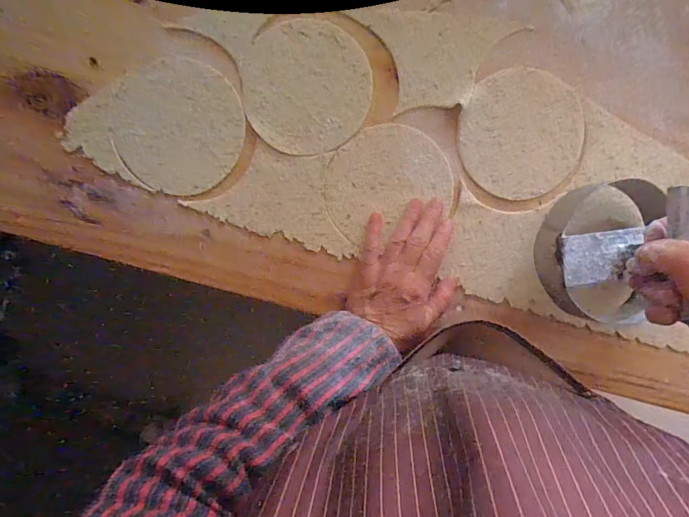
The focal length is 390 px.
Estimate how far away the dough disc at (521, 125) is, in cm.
42.3
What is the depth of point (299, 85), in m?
0.414
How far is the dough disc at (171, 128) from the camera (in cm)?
42.4
